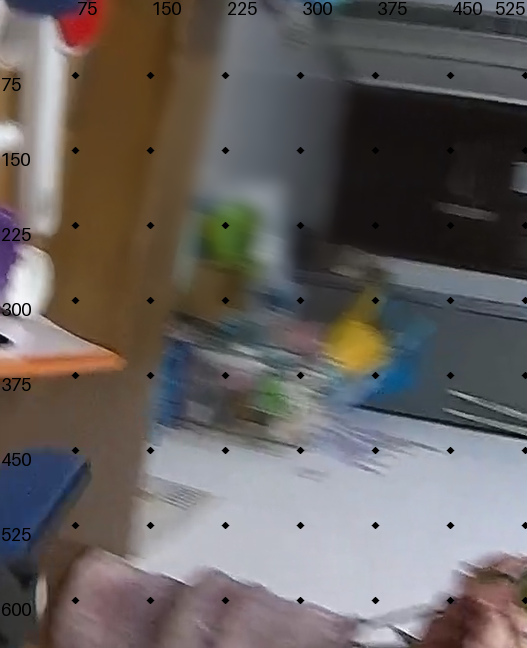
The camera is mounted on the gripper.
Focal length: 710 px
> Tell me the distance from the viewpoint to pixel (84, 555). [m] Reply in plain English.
Maybe 0.57 m.
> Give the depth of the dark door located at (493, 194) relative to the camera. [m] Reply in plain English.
It's about 4.48 m away.
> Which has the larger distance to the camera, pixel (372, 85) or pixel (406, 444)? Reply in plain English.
Pixel (372, 85), it's more distant.
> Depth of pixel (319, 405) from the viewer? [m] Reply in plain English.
2.20 m or so.
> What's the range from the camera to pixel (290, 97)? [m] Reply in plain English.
It's about 3.67 m away.
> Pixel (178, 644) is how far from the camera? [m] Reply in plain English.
Estimated at 0.50 m.
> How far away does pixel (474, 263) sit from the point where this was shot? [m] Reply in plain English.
I'd estimate 4.52 m.
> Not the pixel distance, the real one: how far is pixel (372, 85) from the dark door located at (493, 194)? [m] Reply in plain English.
About 1.10 m, straight-line.
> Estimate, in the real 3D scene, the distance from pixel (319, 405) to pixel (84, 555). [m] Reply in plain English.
I get 1.66 m.
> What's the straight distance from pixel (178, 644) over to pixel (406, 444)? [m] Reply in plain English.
I get 2.00 m.
